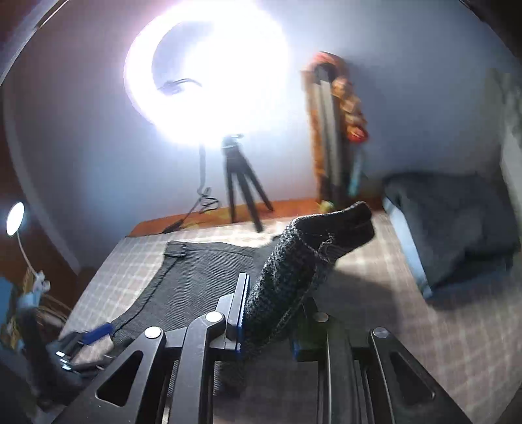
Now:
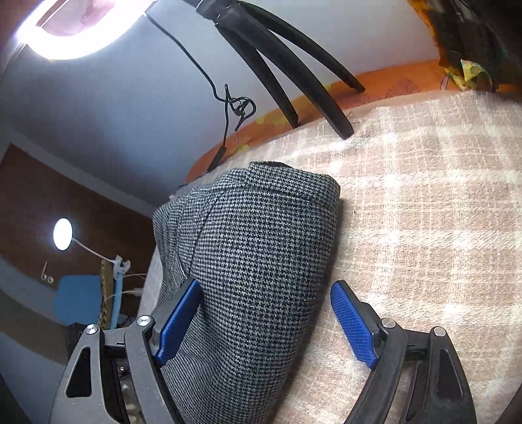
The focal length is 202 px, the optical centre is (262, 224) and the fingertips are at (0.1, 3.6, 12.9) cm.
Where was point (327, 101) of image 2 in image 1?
[256, 211]
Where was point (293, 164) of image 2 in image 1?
[231, 240]
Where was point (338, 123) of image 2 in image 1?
[258, 225]
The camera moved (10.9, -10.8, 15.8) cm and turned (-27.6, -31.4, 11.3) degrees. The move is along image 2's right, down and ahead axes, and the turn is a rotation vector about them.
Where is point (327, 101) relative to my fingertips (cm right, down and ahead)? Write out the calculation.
In image 1: (256, 211)
Lens distortion: too large to triangulate
Depth by eye: about 13.3 cm
Right of the camera: about 5.2 cm
Down from the camera: about -9.8 cm
Offset = (right, down, depth) - fingertips = (5.2, -9.8, 13.3) - (0.1, 3.6, 12.9) = (5.1, -13.4, 0.4) cm
Is that point where the fingertips would close? no
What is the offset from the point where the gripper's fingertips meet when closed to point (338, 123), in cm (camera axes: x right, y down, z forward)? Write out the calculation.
In image 1: (258, 225)
Lens distortion: too large to triangulate
Depth by eye: about 14.2 cm
Right of the camera: about 6.2 cm
Down from the camera: about -8.3 cm
Offset = (right, down, depth) - fingertips = (6.2, -8.3, 14.2) - (0.1, 3.6, 12.9) = (6.1, -11.9, 1.3) cm
Is that point where the fingertips would close? no
